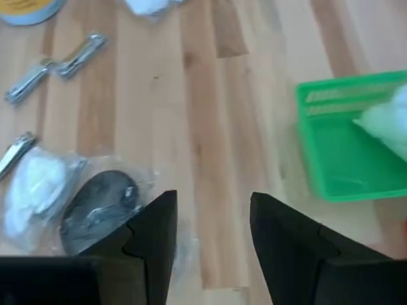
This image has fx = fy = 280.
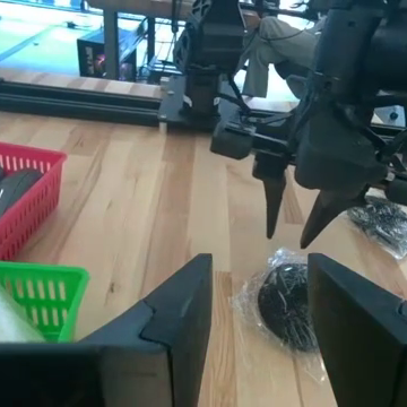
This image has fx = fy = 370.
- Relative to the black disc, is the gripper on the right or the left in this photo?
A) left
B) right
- A) left
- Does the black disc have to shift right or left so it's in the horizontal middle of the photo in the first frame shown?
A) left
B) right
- B) right
